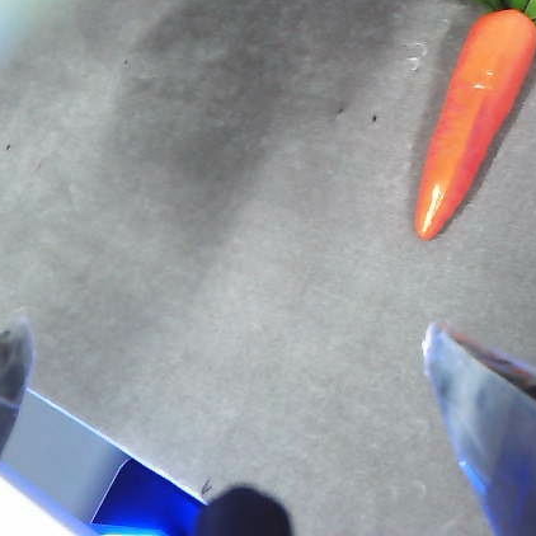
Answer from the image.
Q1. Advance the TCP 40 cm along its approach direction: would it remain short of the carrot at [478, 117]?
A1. No.

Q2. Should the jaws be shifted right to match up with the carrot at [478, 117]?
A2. Yes.

